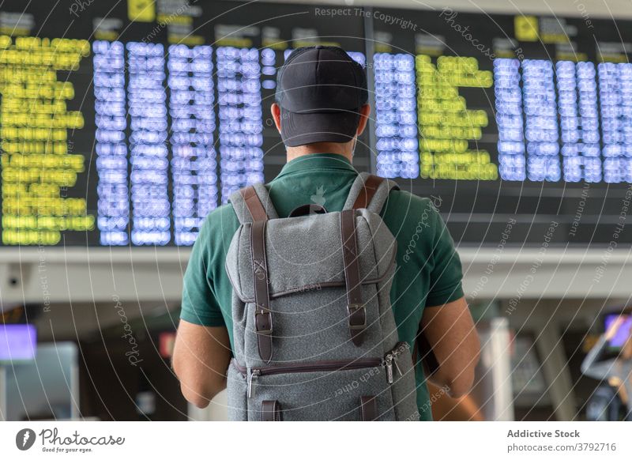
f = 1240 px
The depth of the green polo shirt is two hundred thirty-one centimetres.
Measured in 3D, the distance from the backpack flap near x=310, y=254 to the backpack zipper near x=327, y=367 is twenty centimetres.
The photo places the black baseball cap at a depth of two hundred thirty-seven centimetres.
